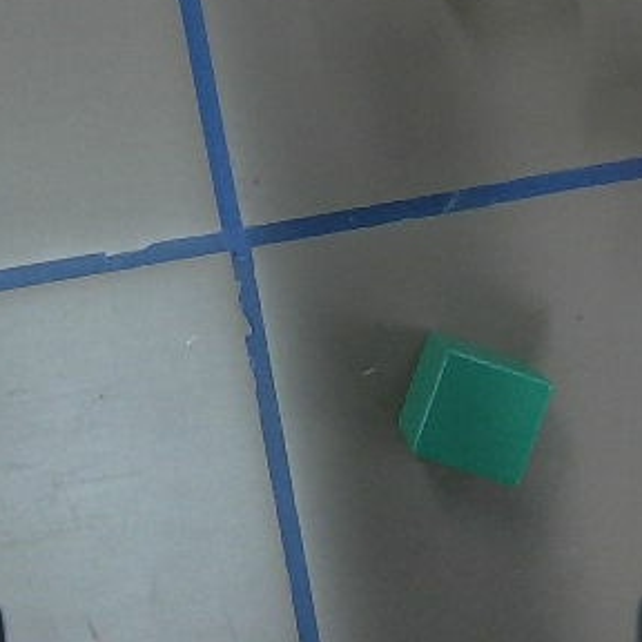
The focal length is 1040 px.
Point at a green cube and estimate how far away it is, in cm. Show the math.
Position in the image: (473, 413)
Edge pixels: (411, 389), (537, 433)
Size in pixels = sqrt((537 - 411)**2 + (433 - 389)**2) = 133 px
Physical size ~ 5.8 cm
Depth = focal length * physical size / size in pixels = 1040 * 5.8 / 133 = 45.4 cm
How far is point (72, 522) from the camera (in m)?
0.517
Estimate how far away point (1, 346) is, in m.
0.506
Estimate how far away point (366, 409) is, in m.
0.506
